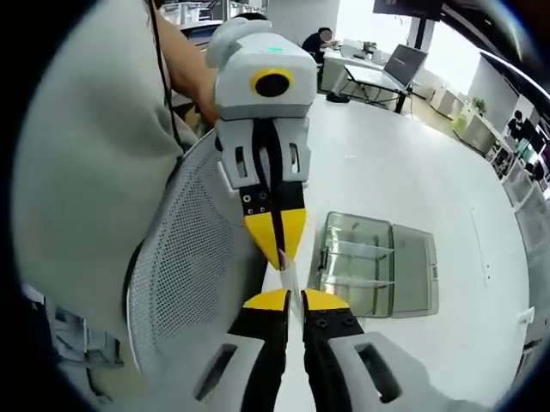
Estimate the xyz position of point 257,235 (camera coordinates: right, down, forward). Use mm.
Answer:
(-23, 19, 129)

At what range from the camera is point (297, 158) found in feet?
0.48

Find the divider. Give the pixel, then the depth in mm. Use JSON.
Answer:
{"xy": [287, 273], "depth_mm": 128}

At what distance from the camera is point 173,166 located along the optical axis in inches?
7.13

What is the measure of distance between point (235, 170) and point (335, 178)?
302 mm

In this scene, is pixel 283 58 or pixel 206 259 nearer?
pixel 283 58

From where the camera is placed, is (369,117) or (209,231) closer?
(209,231)

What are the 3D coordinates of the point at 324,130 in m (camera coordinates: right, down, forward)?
(0.105, -0.232, 0.495)

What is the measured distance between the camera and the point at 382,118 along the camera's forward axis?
59.1 cm

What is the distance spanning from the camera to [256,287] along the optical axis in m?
0.27

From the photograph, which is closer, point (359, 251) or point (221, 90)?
point (221, 90)

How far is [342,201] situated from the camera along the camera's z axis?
35.8 cm

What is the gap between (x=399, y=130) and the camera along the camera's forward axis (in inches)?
21.69

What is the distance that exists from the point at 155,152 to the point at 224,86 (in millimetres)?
116

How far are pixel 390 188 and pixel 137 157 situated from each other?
0.47 meters

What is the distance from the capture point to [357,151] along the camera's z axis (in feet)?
1.48

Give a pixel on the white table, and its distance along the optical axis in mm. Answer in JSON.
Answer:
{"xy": [412, 172], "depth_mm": 423}

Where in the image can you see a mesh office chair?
(198, 283)

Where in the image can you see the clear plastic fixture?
(376, 264)

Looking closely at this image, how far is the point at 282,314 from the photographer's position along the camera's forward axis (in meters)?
0.08

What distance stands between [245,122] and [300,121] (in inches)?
1.89
